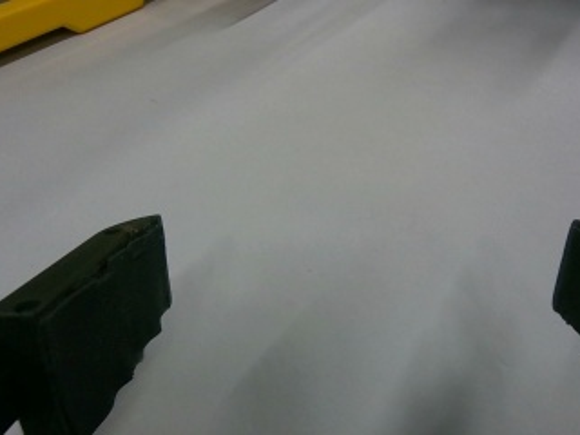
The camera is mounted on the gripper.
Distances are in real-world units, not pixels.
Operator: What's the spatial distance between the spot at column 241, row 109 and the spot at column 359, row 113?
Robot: 60 millimeters
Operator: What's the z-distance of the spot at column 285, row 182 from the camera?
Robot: 168 millimeters
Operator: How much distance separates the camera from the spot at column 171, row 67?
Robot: 231 millimeters
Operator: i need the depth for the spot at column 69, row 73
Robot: 230 millimeters
